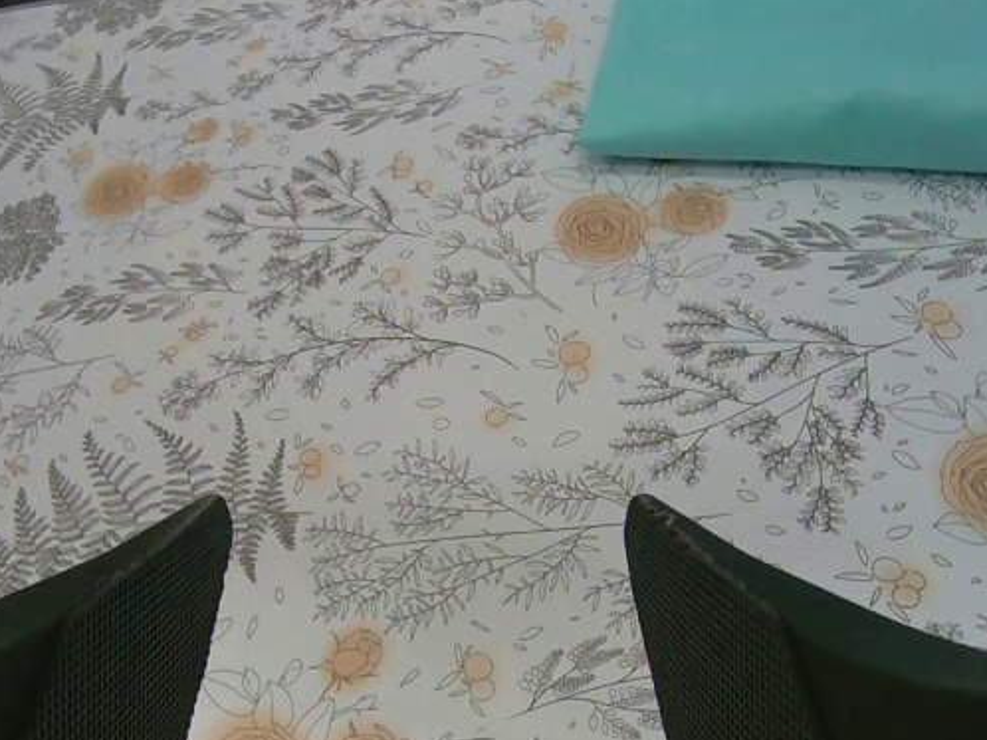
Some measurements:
Query: Along the tool's pointing axis, how far past the tip is the folded mint-teal t-shirt near (849, 38)?
Result: 252 mm.
Query: Is the folded mint-teal t-shirt near (849, 38) right of the gripper or left of it?
Result: Right.
